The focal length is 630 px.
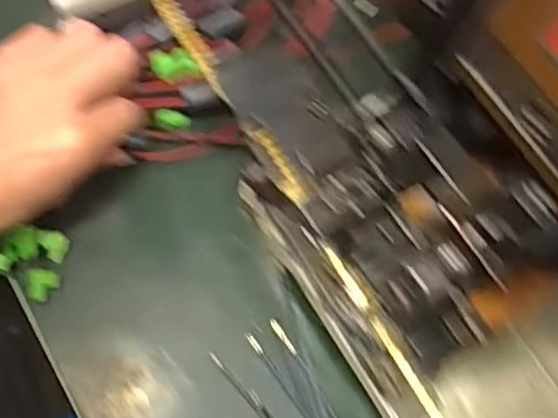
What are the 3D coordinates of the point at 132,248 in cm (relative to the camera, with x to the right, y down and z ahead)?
(-9.6, 2.6, 40.5)

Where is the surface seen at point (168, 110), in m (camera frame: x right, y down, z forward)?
(-0.076, -0.067, 0.425)

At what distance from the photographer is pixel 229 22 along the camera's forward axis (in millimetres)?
442

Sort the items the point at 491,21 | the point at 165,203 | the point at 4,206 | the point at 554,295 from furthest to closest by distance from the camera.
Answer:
the point at 165,203 > the point at 554,295 > the point at 4,206 > the point at 491,21

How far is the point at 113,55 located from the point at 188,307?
0.164 m

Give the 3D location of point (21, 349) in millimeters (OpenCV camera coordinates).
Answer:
(-232, 127, 541)

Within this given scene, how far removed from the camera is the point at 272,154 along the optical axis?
350 mm

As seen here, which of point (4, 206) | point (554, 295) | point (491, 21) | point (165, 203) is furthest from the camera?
point (165, 203)

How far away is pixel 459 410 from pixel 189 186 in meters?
0.207

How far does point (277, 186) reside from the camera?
1.141 feet

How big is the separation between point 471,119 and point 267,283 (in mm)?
199

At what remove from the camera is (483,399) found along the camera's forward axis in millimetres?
370

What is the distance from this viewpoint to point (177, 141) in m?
0.424

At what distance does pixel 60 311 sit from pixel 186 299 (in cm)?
8.0

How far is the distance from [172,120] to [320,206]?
6.28 inches

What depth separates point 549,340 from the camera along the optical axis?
14.98 inches

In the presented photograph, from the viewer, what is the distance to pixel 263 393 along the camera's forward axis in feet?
1.279

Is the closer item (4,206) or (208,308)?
(4,206)

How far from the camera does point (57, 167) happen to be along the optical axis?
31.3 cm

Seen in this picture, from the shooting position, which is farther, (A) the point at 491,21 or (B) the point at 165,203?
(B) the point at 165,203

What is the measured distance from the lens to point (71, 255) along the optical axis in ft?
1.296

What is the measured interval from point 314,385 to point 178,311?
95mm
